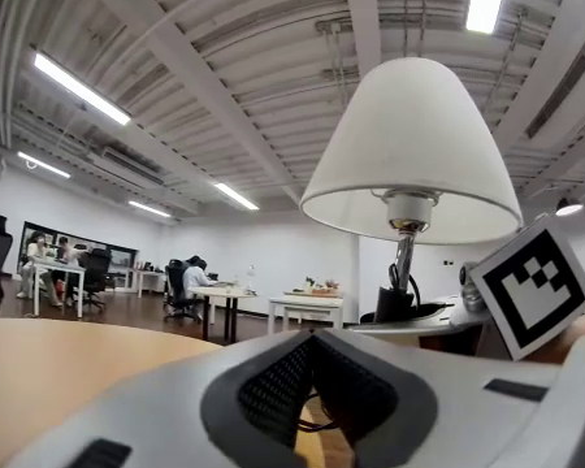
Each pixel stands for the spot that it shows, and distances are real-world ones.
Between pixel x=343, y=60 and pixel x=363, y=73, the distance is 0.38 m.
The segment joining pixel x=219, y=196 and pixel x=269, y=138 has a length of 2.45 m.
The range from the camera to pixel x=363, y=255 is 3.72 m.
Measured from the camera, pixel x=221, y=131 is 2.64 m away.
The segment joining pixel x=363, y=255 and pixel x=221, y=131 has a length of 3.32 m.
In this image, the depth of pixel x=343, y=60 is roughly 1.45 m.
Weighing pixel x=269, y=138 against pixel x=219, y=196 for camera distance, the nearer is pixel x=269, y=138.
